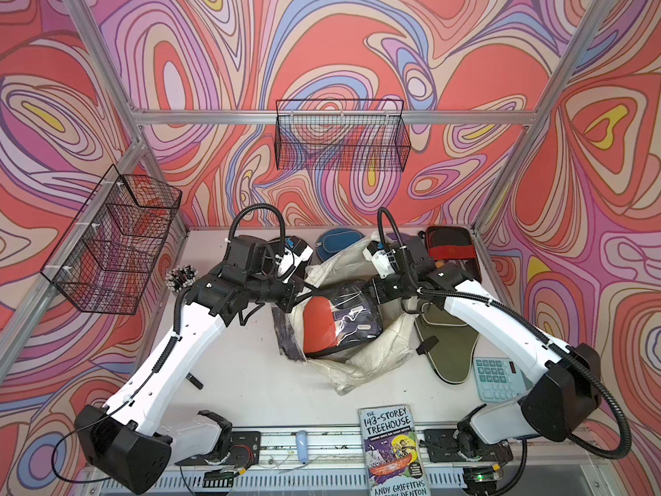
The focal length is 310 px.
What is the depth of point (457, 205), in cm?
119.8
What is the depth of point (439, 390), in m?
0.845
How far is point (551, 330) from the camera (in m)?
0.884
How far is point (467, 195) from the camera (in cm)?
115.7
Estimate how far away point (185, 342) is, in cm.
44.9
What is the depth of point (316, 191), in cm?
114.4
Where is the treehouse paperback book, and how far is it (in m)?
(390, 433), 0.746 m
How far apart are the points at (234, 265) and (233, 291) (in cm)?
6.3
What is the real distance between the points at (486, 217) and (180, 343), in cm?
117.3
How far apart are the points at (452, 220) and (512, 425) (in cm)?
87.1
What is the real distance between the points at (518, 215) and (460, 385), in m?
0.597
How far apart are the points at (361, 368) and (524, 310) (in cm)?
63.6
